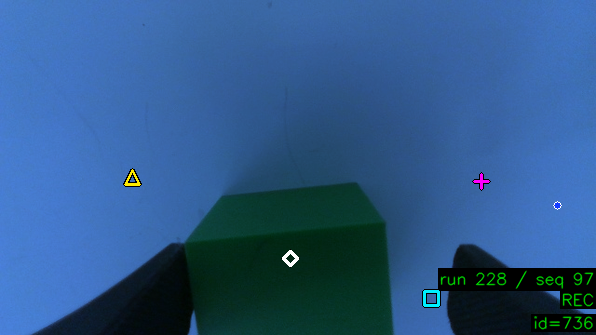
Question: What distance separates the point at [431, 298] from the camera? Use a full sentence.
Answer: Seen from the camera, the point at [431, 298] lies at a depth of 15.1 cm.

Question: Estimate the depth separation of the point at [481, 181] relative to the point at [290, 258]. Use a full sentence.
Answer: The additional distance from the camera to the point at [481, 181], beyond the point at [290, 258], is 4.4 cm.

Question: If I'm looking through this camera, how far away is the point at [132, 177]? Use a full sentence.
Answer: The camera is separated from the point at [132, 177] by 14.5 cm.

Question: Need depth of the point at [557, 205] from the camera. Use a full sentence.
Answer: Looking through the camera, the point at [557, 205] is about 14.6 cm away.

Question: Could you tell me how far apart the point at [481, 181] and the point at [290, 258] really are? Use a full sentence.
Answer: The point at [290, 258] lies at a distance from the point at [481, 181] of about 8.1 cm.

